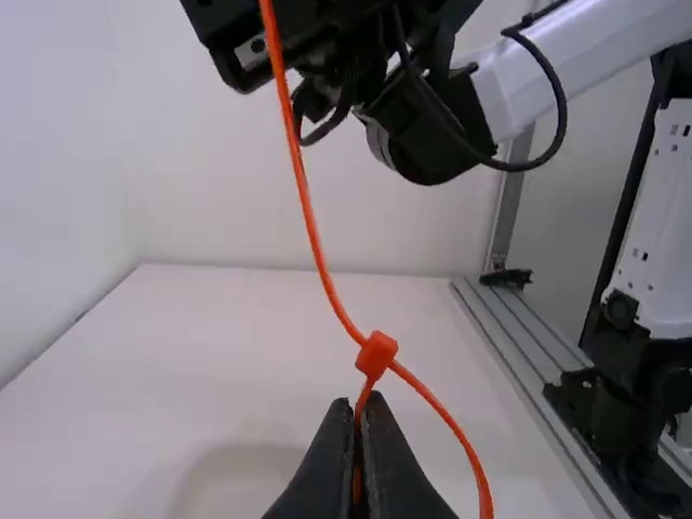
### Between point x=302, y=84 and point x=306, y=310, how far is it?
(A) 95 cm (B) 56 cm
B

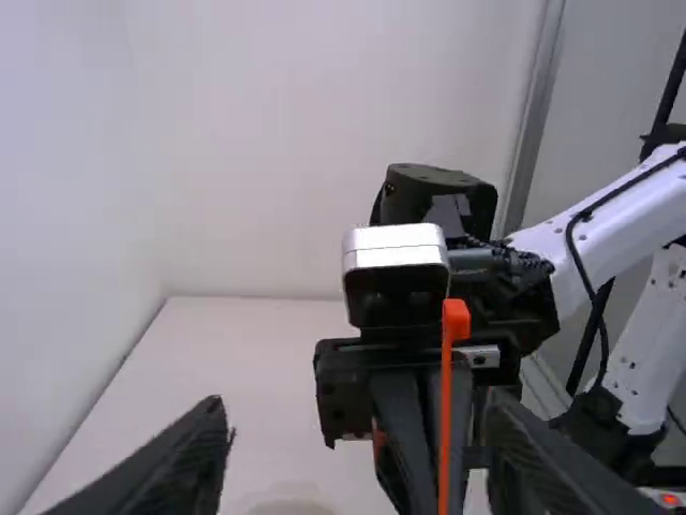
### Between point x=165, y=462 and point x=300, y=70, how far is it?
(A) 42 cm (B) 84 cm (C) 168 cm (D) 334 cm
B

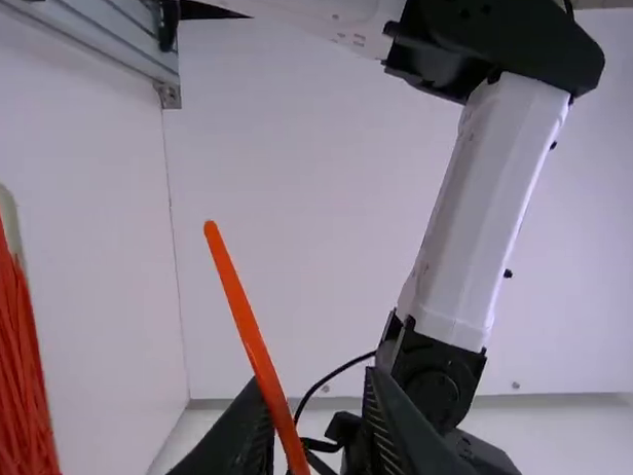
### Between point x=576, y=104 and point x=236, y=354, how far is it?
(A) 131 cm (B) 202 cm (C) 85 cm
C

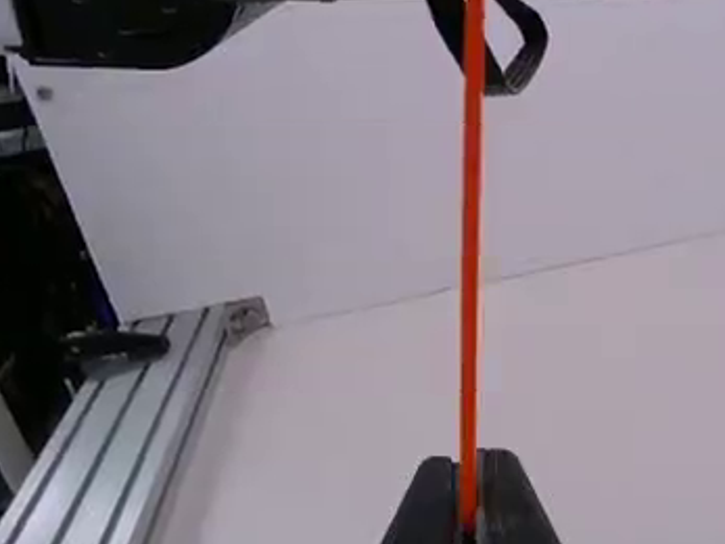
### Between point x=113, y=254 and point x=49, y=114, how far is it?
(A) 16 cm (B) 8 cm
A

